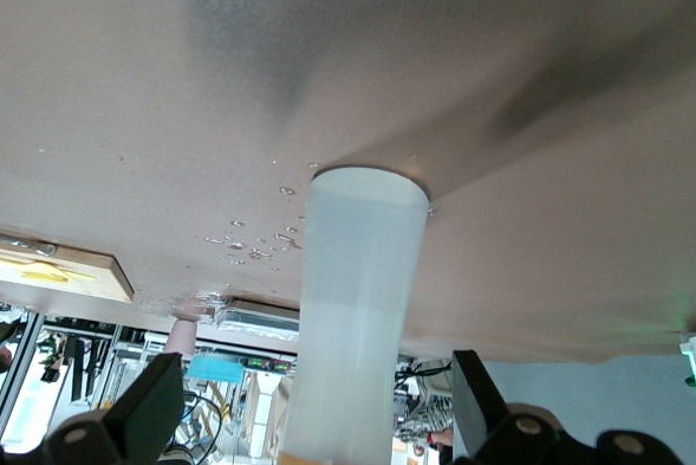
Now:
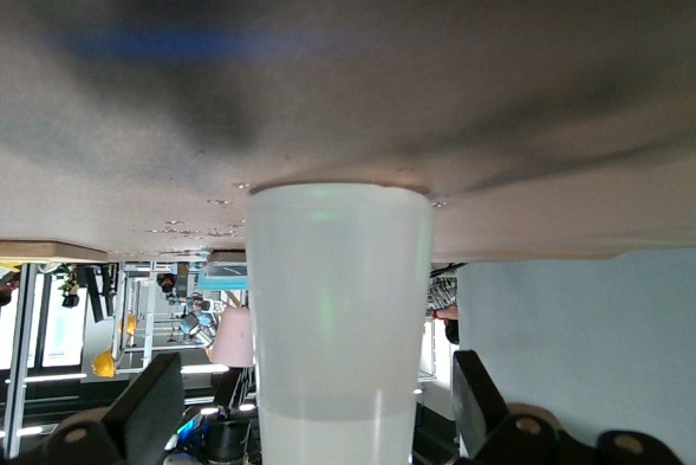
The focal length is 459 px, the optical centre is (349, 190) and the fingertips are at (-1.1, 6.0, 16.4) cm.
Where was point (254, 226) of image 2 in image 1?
[312, 213]
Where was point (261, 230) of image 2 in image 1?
[316, 217]
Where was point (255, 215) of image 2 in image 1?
[314, 201]
